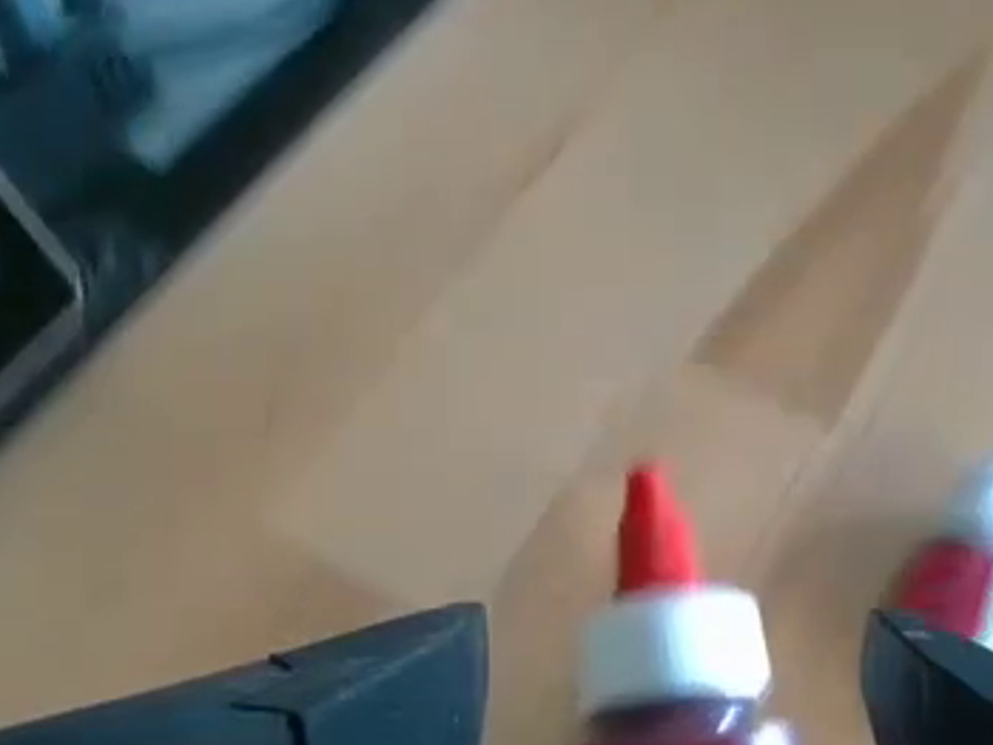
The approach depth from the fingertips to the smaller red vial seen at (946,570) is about 3.7 cm.
